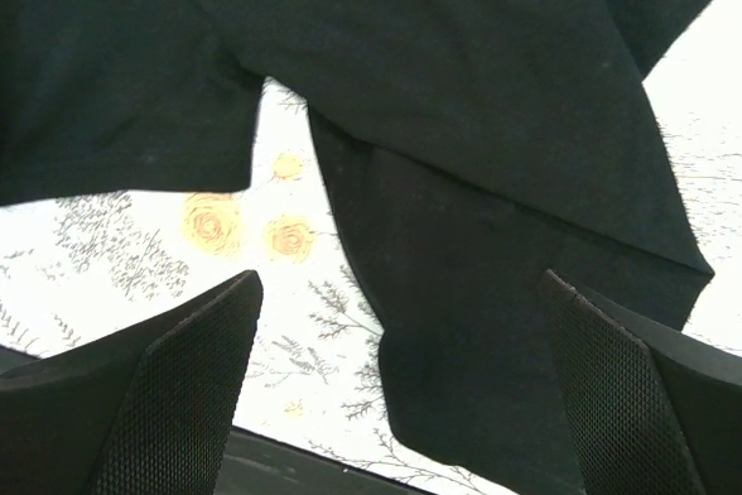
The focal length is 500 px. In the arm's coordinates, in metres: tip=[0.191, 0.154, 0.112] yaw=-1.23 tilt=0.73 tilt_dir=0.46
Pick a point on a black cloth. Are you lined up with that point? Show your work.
Black cloth: at (470, 56)
Spot straight below the gripper: (424, 227)
Error right in the image ≈ 0.021 m
Error up in the image ≈ 0.082 m
Image right, in the arm's axes = (cos(yaw), sin(yaw)) = (cos(-1.23), sin(-1.23)) = (0.334, -0.942)
Image up, in the arm's axes = (-sin(yaw), cos(yaw)) = (0.942, 0.334)
Move = error right × image right + error up × image up = 0.021 × (0.334, -0.942) + 0.082 × (0.942, 0.334) = (0.084, 0.008) m
New position = tip + move = (0.191, 0.154) + (0.084, 0.008) = (0.275, 0.162) m
Distance to move = √(0.084² + 0.008²) = 0.084 m
Lined up (within 0.02 m)? 0.084 ≥ 0.02, so no
